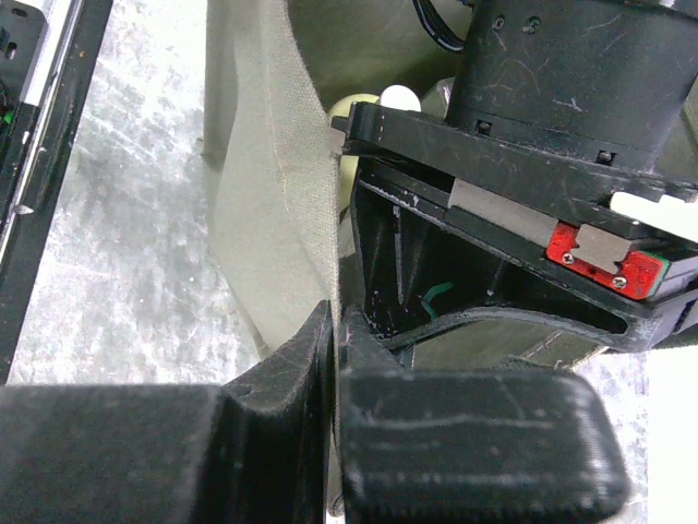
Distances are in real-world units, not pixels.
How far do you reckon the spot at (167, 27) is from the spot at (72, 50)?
3.4 inches
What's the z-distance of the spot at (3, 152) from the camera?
13.6 inches
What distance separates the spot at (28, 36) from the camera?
14.1 inches
